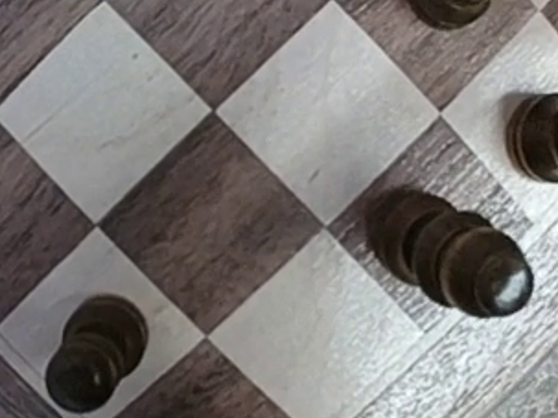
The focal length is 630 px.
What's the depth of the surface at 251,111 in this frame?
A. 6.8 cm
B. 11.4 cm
B.
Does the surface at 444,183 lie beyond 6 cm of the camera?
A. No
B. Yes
B.
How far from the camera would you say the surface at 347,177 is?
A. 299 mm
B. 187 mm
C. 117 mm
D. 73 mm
C.
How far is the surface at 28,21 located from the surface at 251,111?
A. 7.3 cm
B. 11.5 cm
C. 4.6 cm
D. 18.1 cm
C.
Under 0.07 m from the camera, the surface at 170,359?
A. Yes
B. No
B.
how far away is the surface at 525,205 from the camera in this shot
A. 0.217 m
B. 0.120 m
B.
